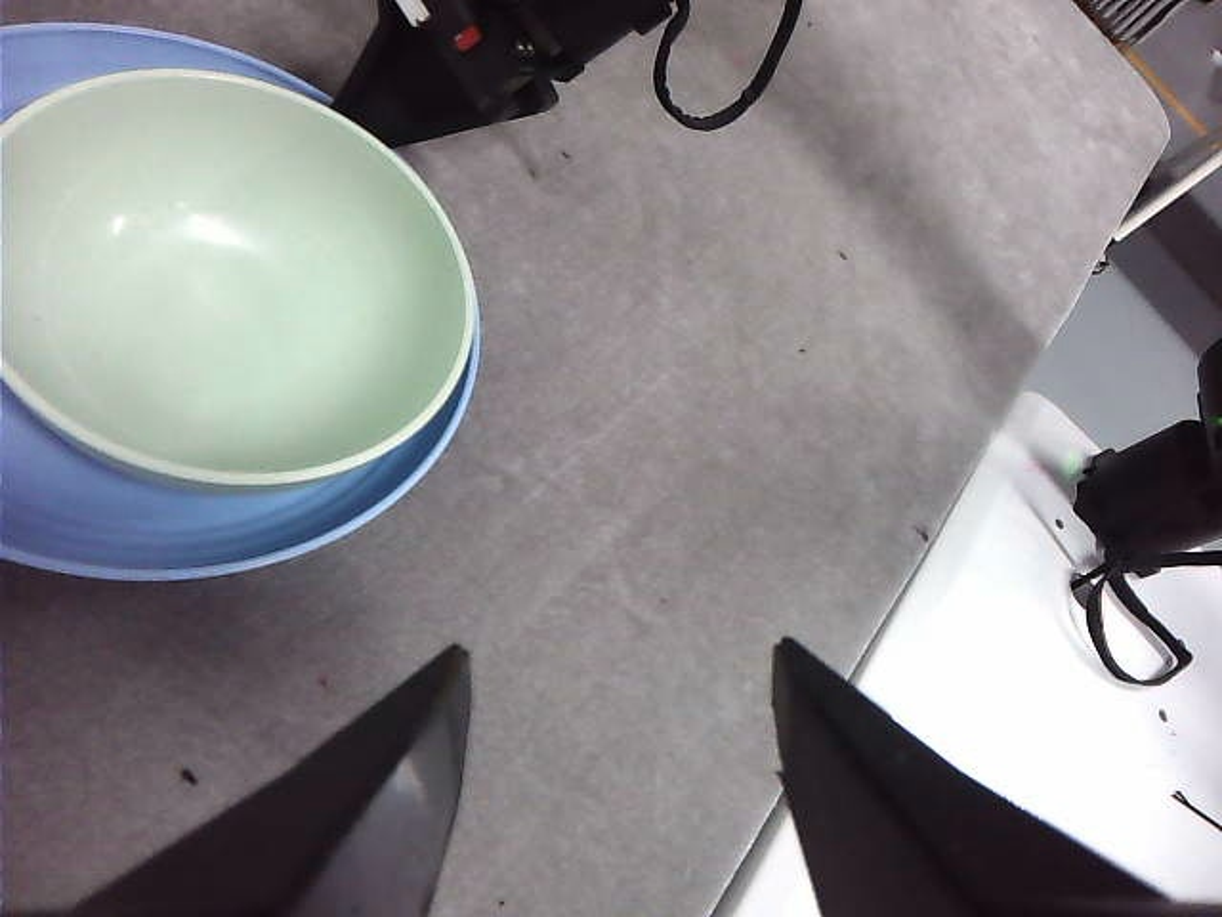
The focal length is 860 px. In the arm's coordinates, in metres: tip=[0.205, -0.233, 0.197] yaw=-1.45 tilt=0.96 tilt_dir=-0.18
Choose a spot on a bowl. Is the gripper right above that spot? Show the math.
Bowl: at (212, 268)
Spot straight below the gripper: (399, 837)
Offset right in the image ~ -0.089 m
Offset up in the image ~ 0.168 m
Image right, in the arm's axes = (cos(yaw), sin(yaw)) = (cos(-1.45), sin(-1.45)) = (0.121, -0.993)
Image up, in the arm's axes = (-sin(yaw), cos(yaw)) = (0.993, 0.121)
Move = offset right * image right + offset up * image up = -0.089 * (0.121, -0.993) + 0.168 * (0.993, 0.121) = (0.156, 0.109) m
Target = tip + move = (0.205, -0.233) + (0.156, 0.109) = (0.361, -0.124) m
Length of the move = sqrt(0.156**2 + 0.109**2) = 0.190 m
Lined up (within 0.02 m)? 0.190 >= 0.02, so no
